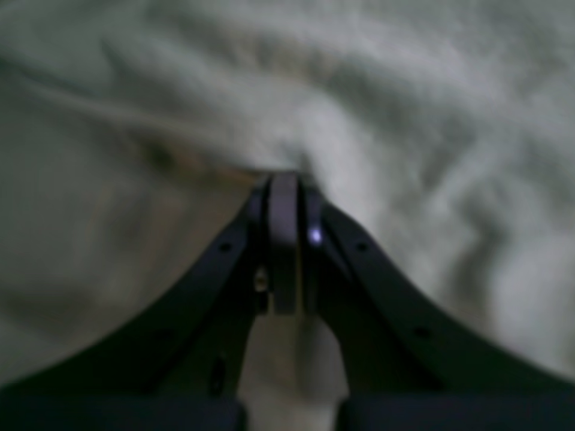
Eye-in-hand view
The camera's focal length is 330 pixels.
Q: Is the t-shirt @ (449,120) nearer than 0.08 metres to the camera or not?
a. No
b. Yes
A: a
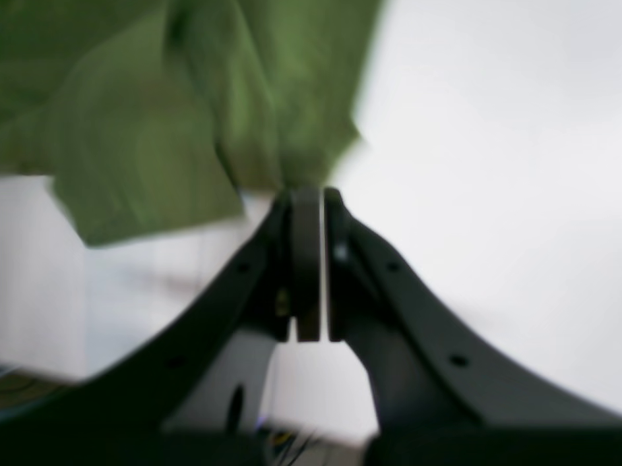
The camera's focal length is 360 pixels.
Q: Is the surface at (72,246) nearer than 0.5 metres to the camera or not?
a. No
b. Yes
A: b
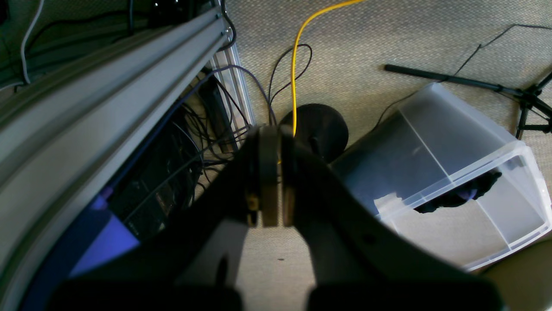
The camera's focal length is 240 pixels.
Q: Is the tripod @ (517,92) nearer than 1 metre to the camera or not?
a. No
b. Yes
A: b
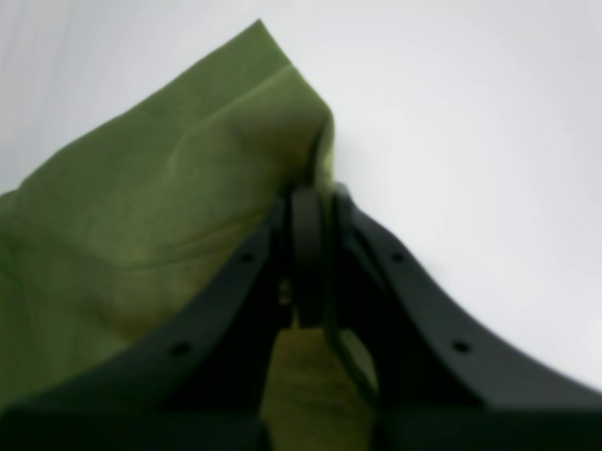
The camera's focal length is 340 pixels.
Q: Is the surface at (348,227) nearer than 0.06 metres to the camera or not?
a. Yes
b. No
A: b
